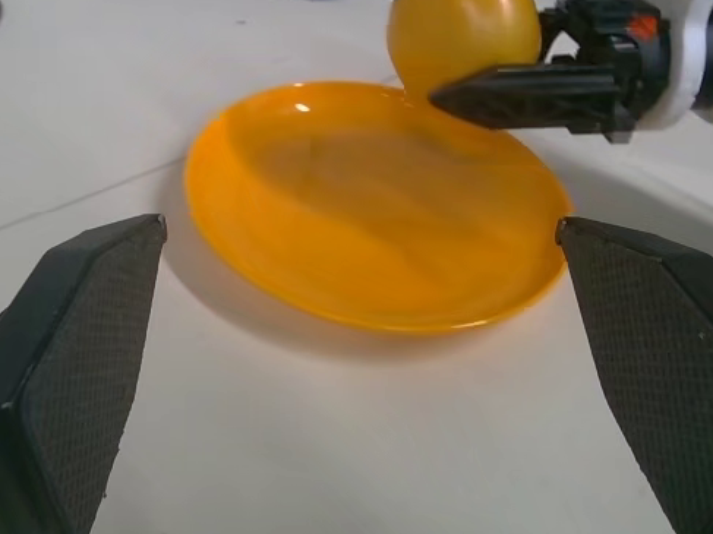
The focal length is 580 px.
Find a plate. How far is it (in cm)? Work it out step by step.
Position in the image: (376, 211)
Opposite edges: (198, 138), (553, 282)
Span in pixels = √((553 - 198)² + (282 - 138)²) = 383 px
Actual span ≈ 18.4 cm
Depth = focal length × actual span / span in pixels = 580 × 18.4 / 383 = 27.9 cm
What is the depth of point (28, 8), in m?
0.450
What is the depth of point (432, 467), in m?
0.195
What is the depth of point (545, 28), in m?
0.271
